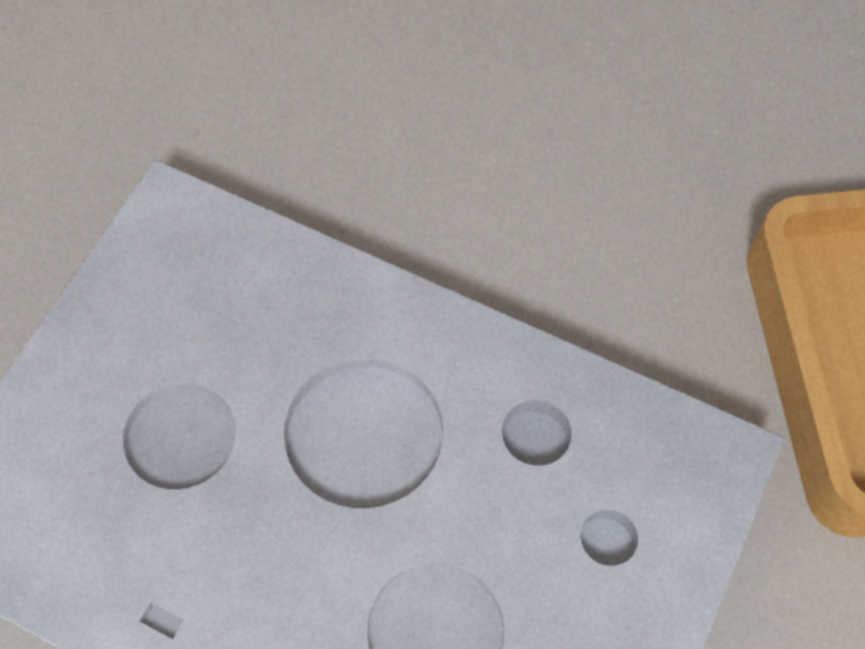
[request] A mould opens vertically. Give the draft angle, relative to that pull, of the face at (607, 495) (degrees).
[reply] 90
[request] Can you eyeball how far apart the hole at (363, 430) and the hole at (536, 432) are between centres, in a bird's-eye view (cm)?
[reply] 5
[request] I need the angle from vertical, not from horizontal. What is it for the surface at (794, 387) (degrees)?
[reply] 0
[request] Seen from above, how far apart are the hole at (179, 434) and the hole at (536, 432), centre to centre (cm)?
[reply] 9
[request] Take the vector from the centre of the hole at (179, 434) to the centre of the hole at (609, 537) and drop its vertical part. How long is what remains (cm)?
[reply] 12
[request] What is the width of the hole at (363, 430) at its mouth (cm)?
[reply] 4
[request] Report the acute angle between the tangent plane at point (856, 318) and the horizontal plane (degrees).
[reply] 0
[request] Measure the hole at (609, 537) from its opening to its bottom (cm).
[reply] 1
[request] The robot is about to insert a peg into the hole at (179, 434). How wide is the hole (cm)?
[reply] 3
